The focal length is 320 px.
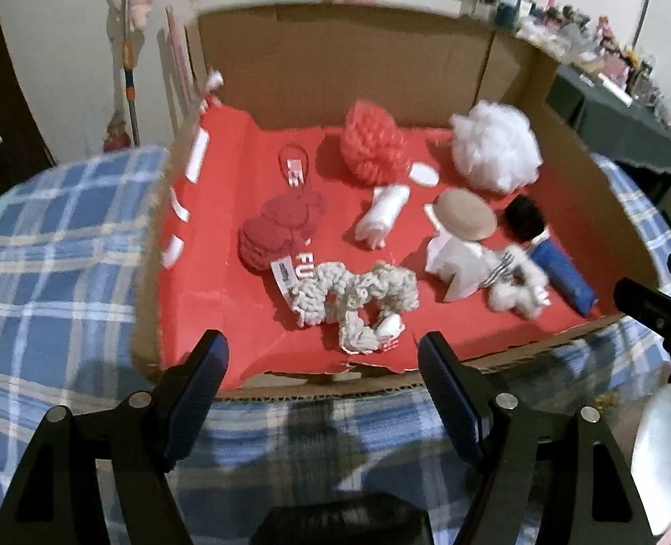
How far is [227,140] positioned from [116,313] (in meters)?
0.168

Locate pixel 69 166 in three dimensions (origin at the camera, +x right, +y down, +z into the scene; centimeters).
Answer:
(-32.3, -12.4, 26.7)

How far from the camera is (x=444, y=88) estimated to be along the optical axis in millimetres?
278

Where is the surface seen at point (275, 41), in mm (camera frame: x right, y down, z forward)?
(-51, -201, 220)

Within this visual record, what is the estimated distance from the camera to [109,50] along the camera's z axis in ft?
2.346

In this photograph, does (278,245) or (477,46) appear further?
(477,46)

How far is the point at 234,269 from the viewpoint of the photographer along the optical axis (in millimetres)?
197

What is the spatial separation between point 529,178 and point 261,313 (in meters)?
0.264

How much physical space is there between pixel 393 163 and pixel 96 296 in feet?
0.820

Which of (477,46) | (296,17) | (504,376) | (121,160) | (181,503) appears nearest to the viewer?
(181,503)

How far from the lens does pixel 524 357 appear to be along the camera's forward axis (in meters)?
0.147

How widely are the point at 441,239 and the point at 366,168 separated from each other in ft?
0.270

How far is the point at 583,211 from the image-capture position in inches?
9.31

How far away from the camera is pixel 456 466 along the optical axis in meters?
0.153

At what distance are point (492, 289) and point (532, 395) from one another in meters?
0.082

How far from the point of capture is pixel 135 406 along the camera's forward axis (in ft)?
0.213

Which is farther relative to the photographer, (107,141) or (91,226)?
(107,141)

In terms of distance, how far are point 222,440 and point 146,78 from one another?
1.261m

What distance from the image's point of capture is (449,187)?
0.276 meters

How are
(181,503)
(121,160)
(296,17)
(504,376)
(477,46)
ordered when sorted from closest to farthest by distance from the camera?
(181,503) → (504,376) → (296,17) → (477,46) → (121,160)

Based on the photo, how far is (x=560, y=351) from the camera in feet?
0.625

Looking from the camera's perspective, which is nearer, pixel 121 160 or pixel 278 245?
pixel 278 245

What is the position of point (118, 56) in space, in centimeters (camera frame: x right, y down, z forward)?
(-79.2, -78.1, 75.0)
